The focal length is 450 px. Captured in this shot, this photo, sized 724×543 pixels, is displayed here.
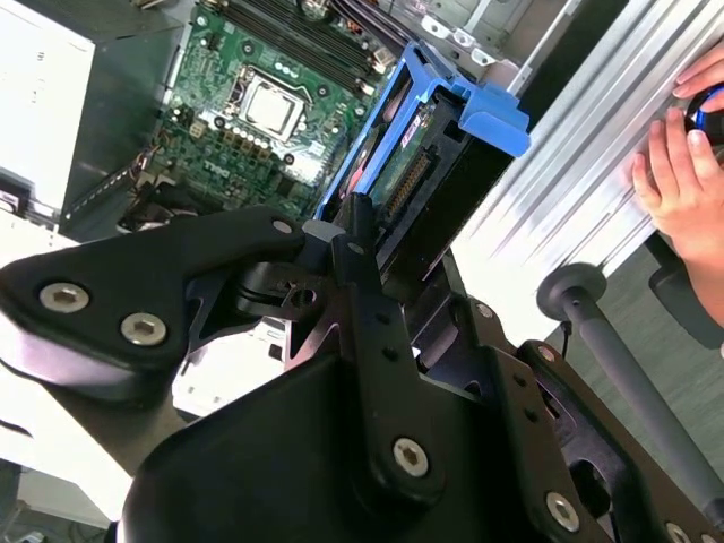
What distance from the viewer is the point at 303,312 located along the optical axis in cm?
11.1

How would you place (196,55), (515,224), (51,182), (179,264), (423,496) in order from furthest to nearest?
(515,224) → (196,55) → (51,182) → (179,264) → (423,496)

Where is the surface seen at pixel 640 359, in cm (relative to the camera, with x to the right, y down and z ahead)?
(108.6, 35.1, 172.2)

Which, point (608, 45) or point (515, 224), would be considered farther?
point (515, 224)

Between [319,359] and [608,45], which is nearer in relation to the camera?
[319,359]

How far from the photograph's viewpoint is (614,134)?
444mm

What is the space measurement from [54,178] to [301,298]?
11.76 inches

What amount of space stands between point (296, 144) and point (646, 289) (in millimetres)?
1545

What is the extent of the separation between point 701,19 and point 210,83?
0.44 meters

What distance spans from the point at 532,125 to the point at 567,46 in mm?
45

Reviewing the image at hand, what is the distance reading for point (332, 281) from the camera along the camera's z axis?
0.352ft

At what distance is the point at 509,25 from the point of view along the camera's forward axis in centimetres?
39.1

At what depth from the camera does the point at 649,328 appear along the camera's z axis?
1642 mm

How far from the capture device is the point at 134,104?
0.37m

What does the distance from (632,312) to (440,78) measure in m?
1.76

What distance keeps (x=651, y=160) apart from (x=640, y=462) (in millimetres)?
436

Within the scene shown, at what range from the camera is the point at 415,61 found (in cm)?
16.3

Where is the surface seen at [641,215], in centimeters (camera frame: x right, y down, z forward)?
(30.9, -5.9, 48.9)

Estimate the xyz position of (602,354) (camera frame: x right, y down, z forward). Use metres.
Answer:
(0.257, 0.091, 0.473)

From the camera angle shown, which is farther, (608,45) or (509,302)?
(509,302)

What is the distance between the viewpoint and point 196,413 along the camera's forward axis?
2.244 feet

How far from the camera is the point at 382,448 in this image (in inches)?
2.53

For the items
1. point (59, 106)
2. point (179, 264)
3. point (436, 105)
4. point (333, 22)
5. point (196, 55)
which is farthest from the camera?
point (196, 55)
